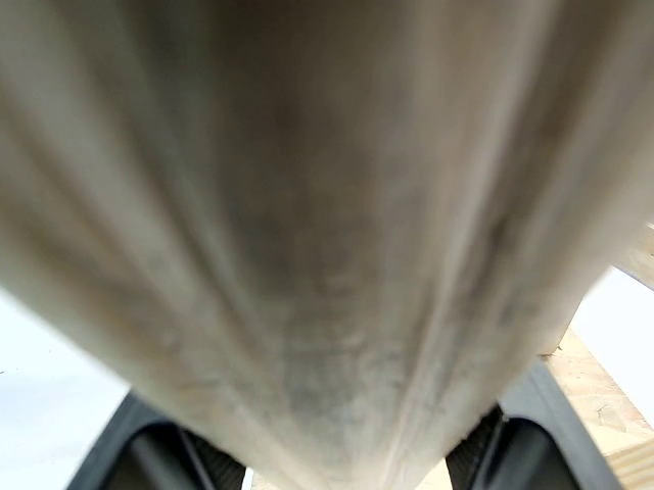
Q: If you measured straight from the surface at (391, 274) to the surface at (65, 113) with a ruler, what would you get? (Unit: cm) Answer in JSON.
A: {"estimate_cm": 7.4}
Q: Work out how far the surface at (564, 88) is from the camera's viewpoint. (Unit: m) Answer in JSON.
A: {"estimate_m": 0.062}
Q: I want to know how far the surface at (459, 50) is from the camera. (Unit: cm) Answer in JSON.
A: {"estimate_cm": 5.7}
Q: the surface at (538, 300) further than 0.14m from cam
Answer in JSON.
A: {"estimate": false}
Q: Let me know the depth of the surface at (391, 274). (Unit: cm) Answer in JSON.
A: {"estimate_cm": 6.2}
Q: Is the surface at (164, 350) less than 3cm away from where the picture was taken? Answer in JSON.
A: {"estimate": false}
